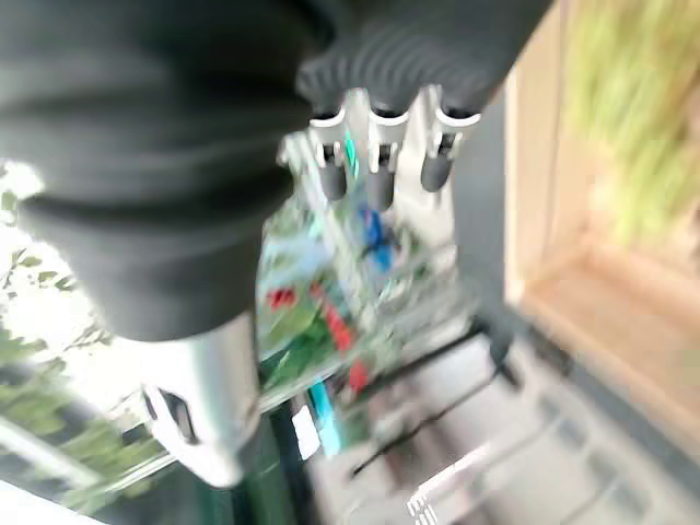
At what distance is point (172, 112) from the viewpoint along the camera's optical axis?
4.9cm

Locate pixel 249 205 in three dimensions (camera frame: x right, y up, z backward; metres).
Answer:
(-0.016, 0.014, -0.066)

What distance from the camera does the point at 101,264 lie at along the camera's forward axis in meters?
0.073

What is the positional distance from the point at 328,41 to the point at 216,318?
7.0cm

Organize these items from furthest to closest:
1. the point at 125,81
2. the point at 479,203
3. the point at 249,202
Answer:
the point at 479,203, the point at 249,202, the point at 125,81

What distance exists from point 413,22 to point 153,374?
0.360 feet

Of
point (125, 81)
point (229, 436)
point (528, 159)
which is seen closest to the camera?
point (125, 81)

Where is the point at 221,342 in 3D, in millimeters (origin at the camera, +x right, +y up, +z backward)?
(-32, -19, -98)

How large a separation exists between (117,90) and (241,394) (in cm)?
9.7

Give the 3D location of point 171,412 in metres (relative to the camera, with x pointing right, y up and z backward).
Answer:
(-0.053, -0.044, -0.112)

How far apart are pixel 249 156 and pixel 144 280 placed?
0.038 metres

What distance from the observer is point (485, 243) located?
732mm

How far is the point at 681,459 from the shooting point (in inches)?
20.70

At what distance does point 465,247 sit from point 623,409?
0.419 meters

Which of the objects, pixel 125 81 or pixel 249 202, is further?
pixel 249 202

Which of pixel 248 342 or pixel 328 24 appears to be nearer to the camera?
pixel 328 24

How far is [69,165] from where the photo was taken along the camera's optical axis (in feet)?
0.174

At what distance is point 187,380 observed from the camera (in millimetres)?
102

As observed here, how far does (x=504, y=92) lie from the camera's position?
510 mm

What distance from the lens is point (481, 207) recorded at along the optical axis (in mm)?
695

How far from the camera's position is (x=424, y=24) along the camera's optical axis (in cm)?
7.0
